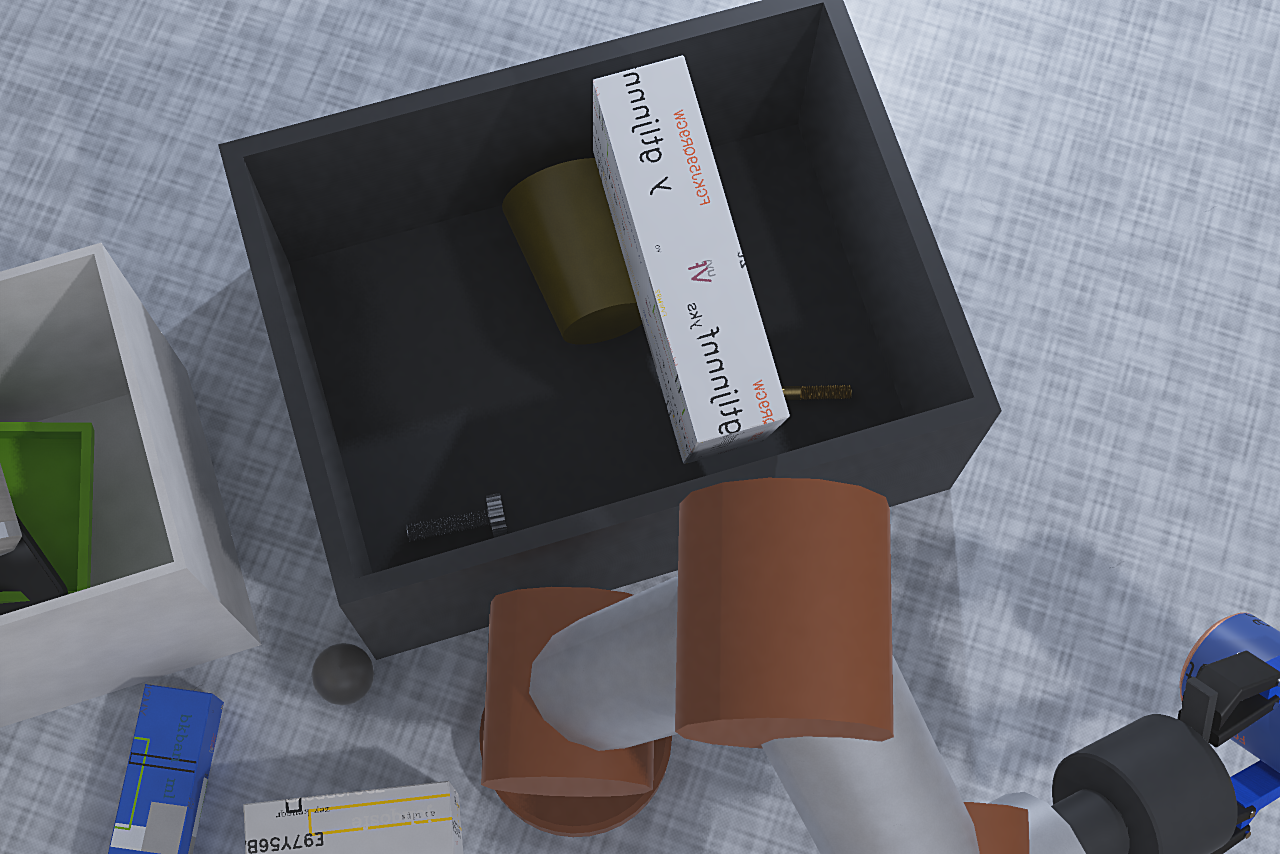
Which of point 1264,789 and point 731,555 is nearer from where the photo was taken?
point 731,555

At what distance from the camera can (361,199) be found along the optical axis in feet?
3.970

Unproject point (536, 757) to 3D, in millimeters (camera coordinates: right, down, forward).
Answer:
(-54, 171, 941)

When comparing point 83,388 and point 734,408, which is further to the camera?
point 83,388

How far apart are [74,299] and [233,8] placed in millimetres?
344

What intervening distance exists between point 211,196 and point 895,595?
0.553 m

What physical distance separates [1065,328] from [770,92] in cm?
26.3

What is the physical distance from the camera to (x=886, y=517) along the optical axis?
2.562 ft

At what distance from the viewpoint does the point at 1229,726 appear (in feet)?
3.084

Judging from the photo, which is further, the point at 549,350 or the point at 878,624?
the point at 549,350

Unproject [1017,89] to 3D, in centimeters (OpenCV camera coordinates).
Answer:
(27.4, -24.5, 132.1)

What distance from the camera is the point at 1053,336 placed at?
126.3 cm

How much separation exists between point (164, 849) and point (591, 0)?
2.186 feet

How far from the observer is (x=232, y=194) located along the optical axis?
3.613 feet

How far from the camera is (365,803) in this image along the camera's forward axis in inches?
42.79

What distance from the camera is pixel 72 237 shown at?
127.5 cm

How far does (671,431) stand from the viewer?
1.235 meters
